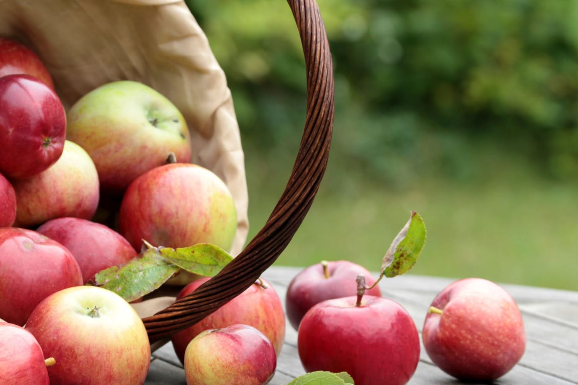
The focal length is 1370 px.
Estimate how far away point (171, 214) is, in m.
0.925
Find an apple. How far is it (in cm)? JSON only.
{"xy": [91, 349], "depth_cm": 78.5}
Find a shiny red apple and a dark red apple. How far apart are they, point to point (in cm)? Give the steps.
Shiny red apple: pixel (22, 273), depth ≈ 83.2 cm
Dark red apple: pixel (361, 342), depth ≈ 84.2 cm
Gap across the image ≈ 21.2 cm
Depth gap = 84.2 - 83.2 = 1.0 cm
Distance = √(gap across the image² + depth gap²) = √(21.2² + 1.0²) = 21.2 cm
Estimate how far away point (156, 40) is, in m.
1.006
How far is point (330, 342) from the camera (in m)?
0.848
